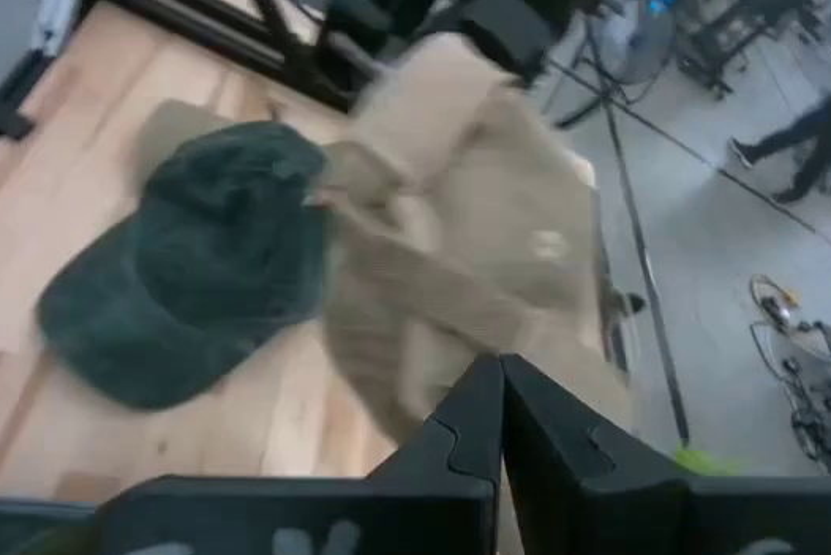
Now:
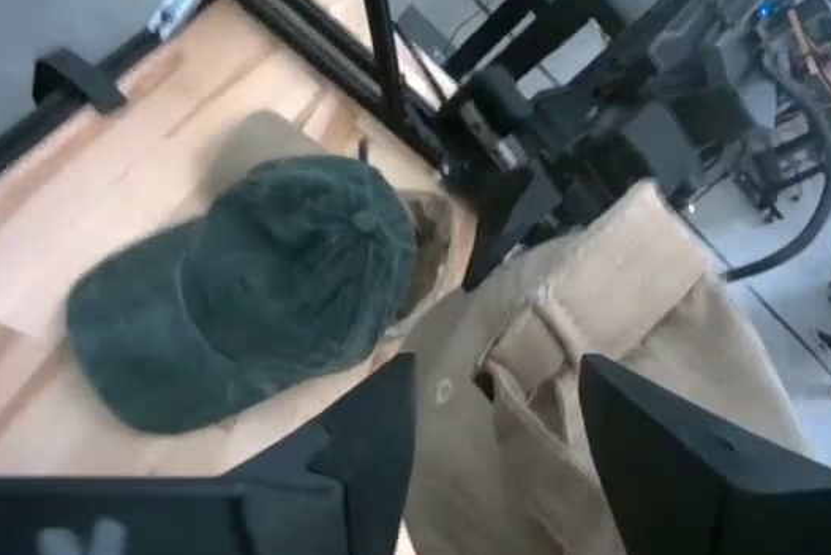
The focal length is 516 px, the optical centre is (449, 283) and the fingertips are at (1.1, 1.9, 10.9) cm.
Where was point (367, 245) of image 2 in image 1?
[289, 191]
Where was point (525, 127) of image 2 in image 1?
[391, 35]
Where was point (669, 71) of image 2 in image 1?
out of view
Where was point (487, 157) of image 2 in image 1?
[368, 75]
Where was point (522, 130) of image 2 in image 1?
[389, 39]
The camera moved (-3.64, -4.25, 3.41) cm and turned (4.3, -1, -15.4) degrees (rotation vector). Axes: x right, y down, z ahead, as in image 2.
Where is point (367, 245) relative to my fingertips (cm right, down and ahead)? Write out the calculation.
Same point in image 1: (289, 191)
Lens distortion: small
Corrected for the turn = (289, 191) rotated by (-4.3, 1, 15.4) degrees = (325, 193)
Parallax in y = 193 - 245 = -52 px
Pixels from centre = 193 - 283 = -90 px
Depth = (focal length * move down - pixels from centre * move ahead) / parallax = (516 * (-4.25) - (-90) * 3.41) / (-52) = (-2193 - (-306.9)) / (-52) = -1886.1 / (-52) = 36.3 cm
Right of the camera = (x - centre x) * depth / focal length = (367 - 449) * 36.3 / 516 = -5.8 cm
Down from the camera = (y - centre y) * depth / focal length = (245 - 283) * 36.3 / 516 = -2.7 cm
Offset = (right, down, depth) - fingertips = (-5.8, -2.7, 36.3) - (1.1, 1.9, 10.9) = (-6.9, -4.6, 25.4) cm
Between the fingers? no
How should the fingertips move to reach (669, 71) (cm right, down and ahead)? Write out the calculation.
Same point in image 1: out of view, so can't triangulate
Estimated depth ≈ 30.0 cm
Right of the camera = (x - centre x) * depth / focal length = (669 - 449) * 30.0 / 516 = 12.8 cm
Down from the camera = (y - centre y) * depth / focal length = (71 - 283) * 30.0 / 516 = -12.3 cm
Offset = (right, down, depth) - fingertips = (12.8, -12.3, 30.0) - (1.1, 1.9, 10.9) = (11.7, -14.2, 19.1) cm
Between the fingers? no
